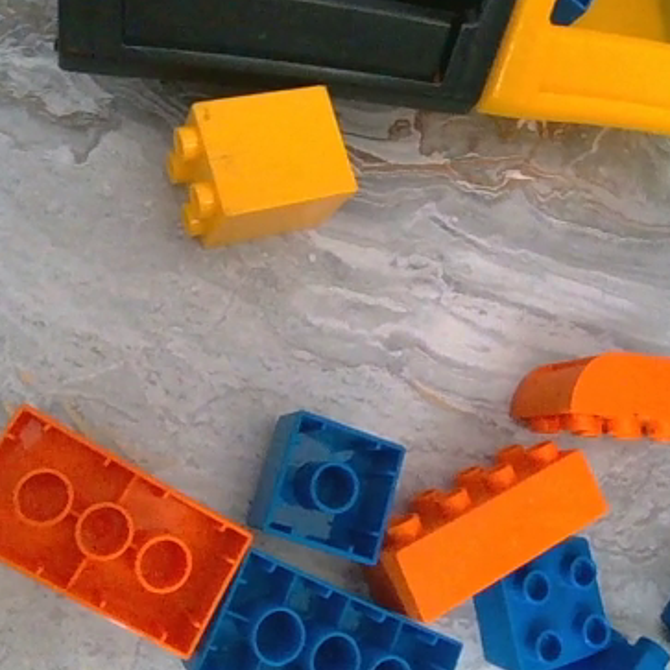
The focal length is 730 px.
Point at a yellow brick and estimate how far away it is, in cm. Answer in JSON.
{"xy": [263, 163], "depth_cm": 19.0}
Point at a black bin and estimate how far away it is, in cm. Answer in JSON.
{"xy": [279, 2], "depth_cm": 18.8}
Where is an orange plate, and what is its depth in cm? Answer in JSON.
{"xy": [96, 528], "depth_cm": 17.1}
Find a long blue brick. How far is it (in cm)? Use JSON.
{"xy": [325, 656], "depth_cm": 18.3}
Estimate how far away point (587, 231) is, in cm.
26.1
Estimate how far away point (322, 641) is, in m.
0.177
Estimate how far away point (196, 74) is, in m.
0.194
